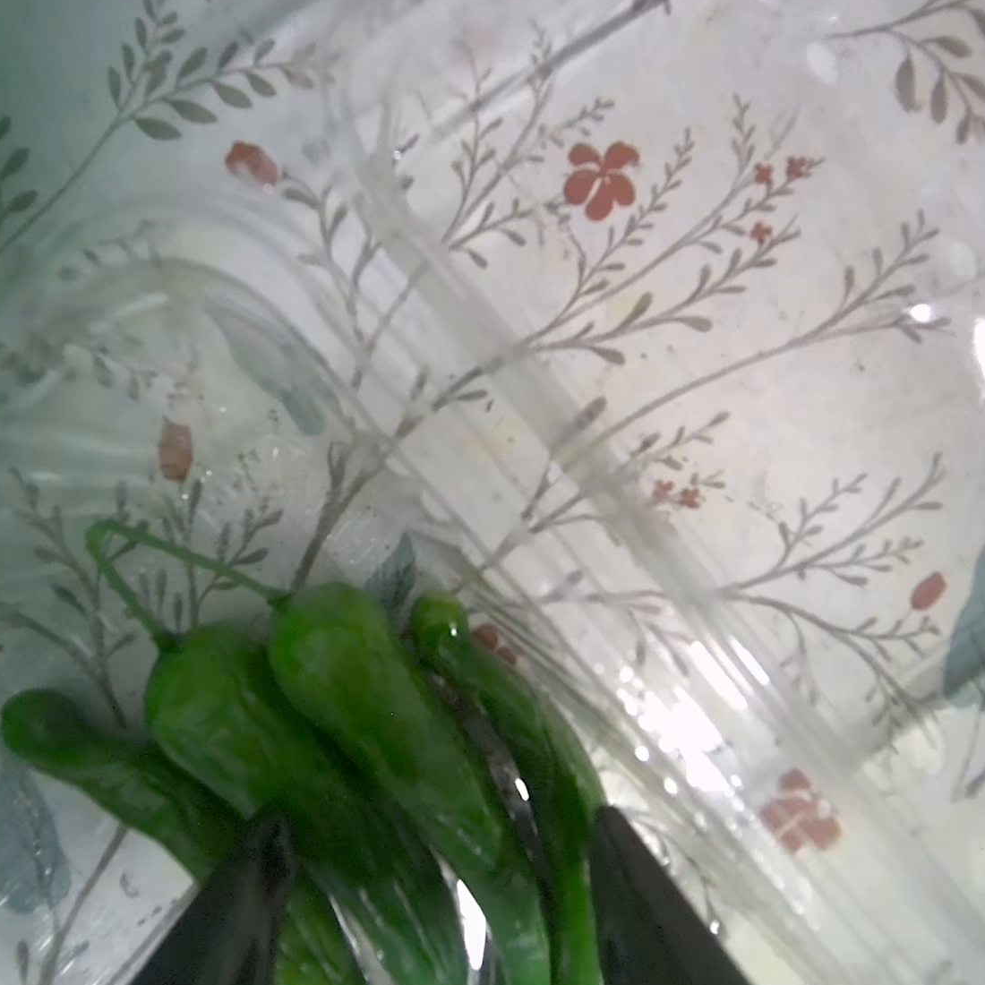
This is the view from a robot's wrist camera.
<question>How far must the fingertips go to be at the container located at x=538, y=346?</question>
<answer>Around 0.082 metres, I'd say.</answer>
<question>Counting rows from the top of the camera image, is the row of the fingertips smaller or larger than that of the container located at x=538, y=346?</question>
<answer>The row number is larger for the fingertips.</answer>
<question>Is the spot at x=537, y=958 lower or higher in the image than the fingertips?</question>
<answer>The spot at x=537, y=958 is lower in the image.</answer>
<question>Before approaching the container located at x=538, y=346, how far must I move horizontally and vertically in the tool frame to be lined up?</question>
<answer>You'd move 0.020 metres to the right and 0.060 metres up.</answer>
